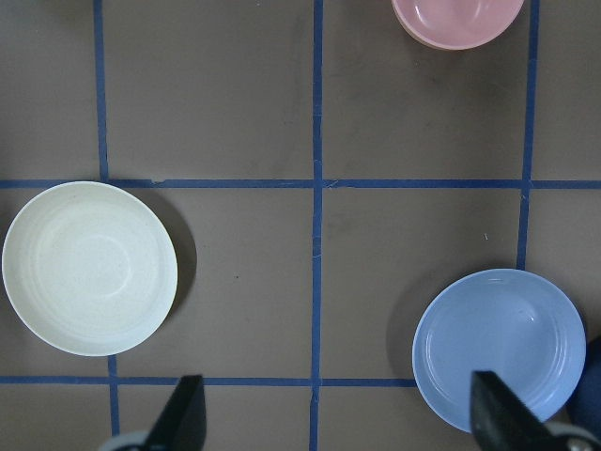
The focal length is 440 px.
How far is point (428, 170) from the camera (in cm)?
49.9
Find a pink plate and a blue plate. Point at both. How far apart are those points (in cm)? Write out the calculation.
Pink plate: at (443, 23), depth ~ 47.5 cm
Blue plate: at (505, 321), depth ~ 51.4 cm
Difference in the image plane ~ 34.4 cm
Depth difference = 51.4 - 47.5 = 3.9 cm
Total distance = sqrt(difference in the image plane**2 + depth difference**2) = sqrt(34.4**2 + 3.9**2) = 34.6 cm
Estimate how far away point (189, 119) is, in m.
0.496
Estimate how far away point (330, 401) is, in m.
0.534
